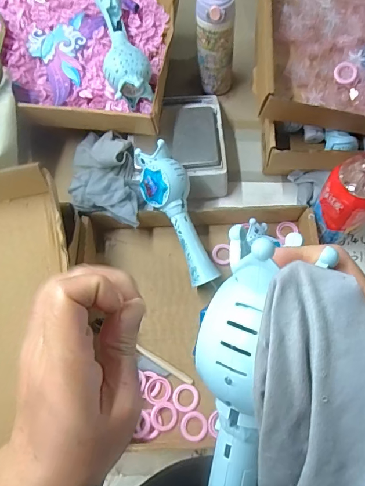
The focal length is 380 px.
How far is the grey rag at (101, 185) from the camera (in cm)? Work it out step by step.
Edges: (110, 131), (110, 216)
Actual size ≈ 14.3 cm
Size in pixels = 216 - 131 = 85 px
Depth = focal length * actual size / size in pixels = 380 * 14.3 / 85 = 63.9 cm
